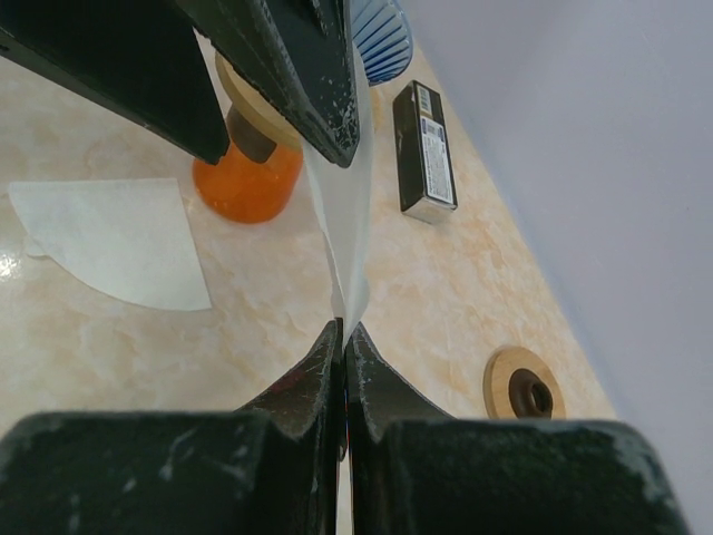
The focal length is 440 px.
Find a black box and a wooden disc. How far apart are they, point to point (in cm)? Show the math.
Black box: at (427, 186), depth ~ 48.5 cm
Wooden disc: at (246, 99), depth ~ 25.6 cm
Gap in the image plane ~ 14.3 cm
Depth gap = 48.5 - 25.6 = 22.9 cm
Distance = sqrt(gap in the image plane**2 + depth gap**2) = sqrt(14.3**2 + 22.9**2) = 27.0 cm
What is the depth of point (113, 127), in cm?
35.8
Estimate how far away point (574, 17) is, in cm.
53.0
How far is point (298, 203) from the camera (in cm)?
43.0
